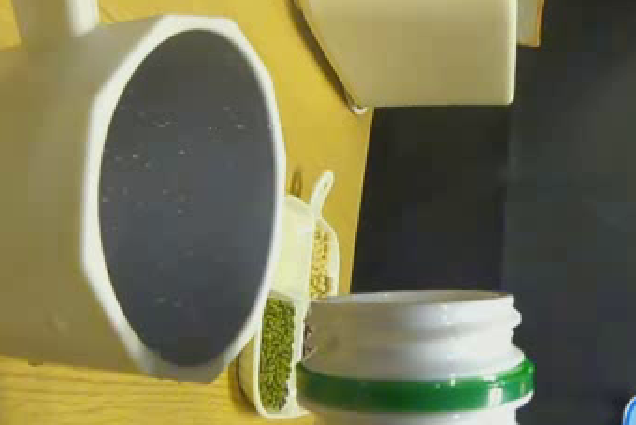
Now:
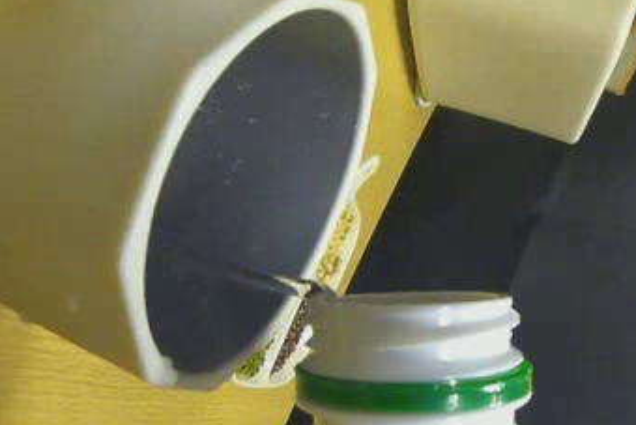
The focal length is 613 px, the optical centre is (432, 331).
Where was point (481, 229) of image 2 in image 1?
[455, 215]
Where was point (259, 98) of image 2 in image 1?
[177, 128]
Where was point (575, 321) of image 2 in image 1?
[575, 270]
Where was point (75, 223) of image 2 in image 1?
[43, 257]
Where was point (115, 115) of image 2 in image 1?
[45, 160]
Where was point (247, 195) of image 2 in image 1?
[197, 215]
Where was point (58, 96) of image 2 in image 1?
out of view
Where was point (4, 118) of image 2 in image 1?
out of view
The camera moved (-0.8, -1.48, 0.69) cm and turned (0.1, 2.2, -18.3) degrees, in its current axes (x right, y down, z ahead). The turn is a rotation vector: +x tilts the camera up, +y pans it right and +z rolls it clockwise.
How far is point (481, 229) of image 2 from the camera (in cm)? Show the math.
In image 1: (455, 215)
Lens distortion: too large to triangulate
Depth by eye ≈ 76.8 cm
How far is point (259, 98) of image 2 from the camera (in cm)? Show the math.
In image 1: (177, 128)
Lens distortion: too large to triangulate
Depth by eye ≈ 11.9 cm
